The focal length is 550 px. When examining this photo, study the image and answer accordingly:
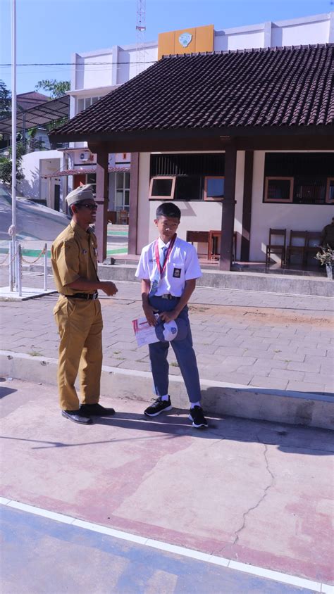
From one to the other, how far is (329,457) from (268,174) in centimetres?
1095

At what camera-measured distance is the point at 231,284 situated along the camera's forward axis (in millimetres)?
12031

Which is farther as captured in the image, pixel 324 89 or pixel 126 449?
pixel 324 89

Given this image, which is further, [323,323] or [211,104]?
[211,104]

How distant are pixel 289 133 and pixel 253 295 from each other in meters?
3.42

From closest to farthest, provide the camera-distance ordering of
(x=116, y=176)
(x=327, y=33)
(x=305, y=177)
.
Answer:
(x=305, y=177), (x=327, y=33), (x=116, y=176)

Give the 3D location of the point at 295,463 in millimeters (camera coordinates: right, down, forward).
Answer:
(927, 1201, 3998)

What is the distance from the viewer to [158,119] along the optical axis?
12.9 meters

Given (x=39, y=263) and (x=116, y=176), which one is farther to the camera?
(x=116, y=176)

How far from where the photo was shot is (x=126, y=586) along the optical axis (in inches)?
104

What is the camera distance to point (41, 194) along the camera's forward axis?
38.6 m

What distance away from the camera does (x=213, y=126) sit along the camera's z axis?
39.1ft

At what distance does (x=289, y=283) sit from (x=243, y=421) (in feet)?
23.1

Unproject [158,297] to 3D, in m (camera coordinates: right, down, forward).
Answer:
(-0.07, 0.00, 4.60)

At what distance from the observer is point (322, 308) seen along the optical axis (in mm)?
9758

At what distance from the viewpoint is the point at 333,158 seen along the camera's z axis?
1333cm

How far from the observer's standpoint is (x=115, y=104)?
48.5 feet

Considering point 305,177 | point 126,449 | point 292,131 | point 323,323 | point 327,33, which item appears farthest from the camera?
point 327,33

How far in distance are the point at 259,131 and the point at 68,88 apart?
45.3 m

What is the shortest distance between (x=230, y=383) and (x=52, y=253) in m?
2.03

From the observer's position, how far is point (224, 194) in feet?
40.7

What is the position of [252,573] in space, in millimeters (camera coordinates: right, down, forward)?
(426, 1378, 2758)

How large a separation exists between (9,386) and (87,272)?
1.79 metres
